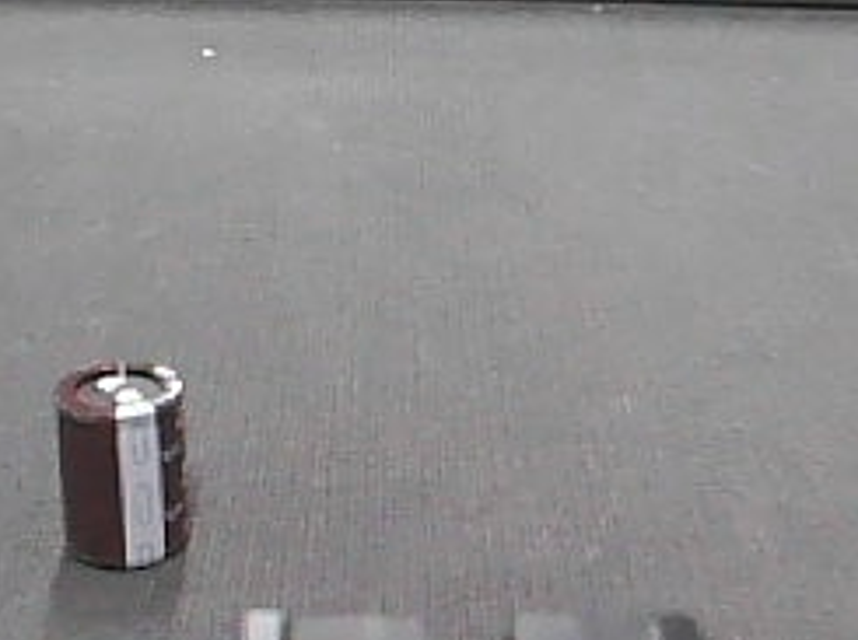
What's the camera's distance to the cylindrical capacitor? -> about 410mm
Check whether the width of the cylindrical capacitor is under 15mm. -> no
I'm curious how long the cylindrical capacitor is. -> about 50mm
